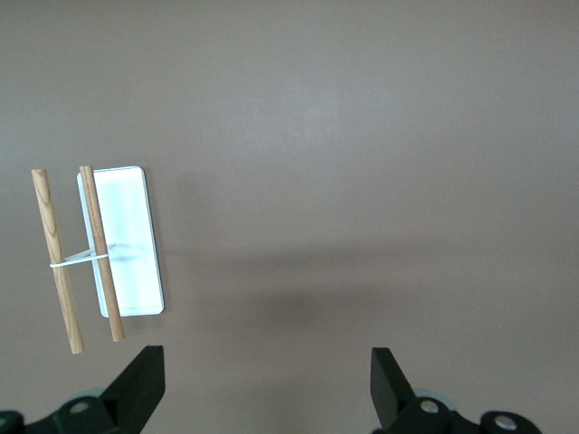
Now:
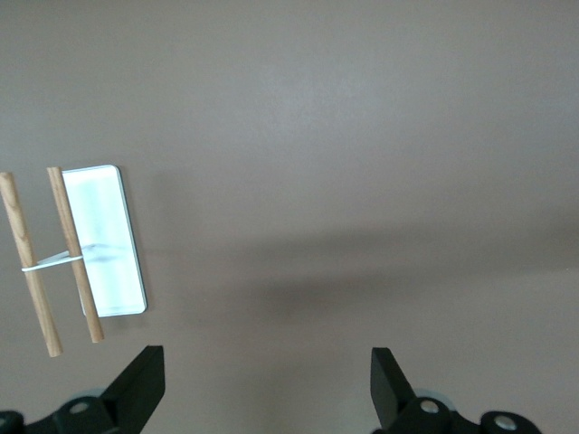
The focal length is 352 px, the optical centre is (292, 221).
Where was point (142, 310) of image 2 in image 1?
[160, 311]
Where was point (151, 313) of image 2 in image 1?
[168, 314]
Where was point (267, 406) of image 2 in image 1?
[279, 411]
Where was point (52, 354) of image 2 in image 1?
[74, 351]
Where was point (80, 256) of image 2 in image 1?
[106, 254]
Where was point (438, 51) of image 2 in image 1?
[460, 68]
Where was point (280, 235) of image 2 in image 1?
[300, 240]
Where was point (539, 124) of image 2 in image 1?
[556, 140]
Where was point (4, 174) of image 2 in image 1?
[38, 170]
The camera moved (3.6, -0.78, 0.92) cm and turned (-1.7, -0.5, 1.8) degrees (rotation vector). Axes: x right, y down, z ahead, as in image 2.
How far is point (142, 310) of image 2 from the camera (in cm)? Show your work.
In image 1: (160, 311)
Lens distortion: small
Without the rotation = (160, 311) rotated by (1.7, 0.5, -1.8) degrees = (167, 304)
Disparity in x = 167 - 142 = 25 px
Pixels from centre = 167 - 292 = -125 px
Depth = (focal length * move right - pixels from centre * move ahead) / disparity = (352 * 3.6 - (-125) * 0.92) / 25 = (1267.2 - (-115)) / 25 = 1382.2 / 25 = 55.3 cm
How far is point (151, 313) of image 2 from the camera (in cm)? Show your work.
In image 1: (168, 314)
Lens distortion: small
Without the rotation = (168, 314) rotated by (1.7, 0.5, -1.8) degrees = (175, 306)
Disparity in x = 175 - 151 = 24 px
Pixels from centre = 175 - 292 = -117 px
Depth = (focal length * move right - pixels from centre * move ahead) / disparity = (352 * 3.6 - (-117) * 0.92) / 24 = (1267.2 - (-107.64)) / 24 = 1374.84 / 24 = 57.3 cm
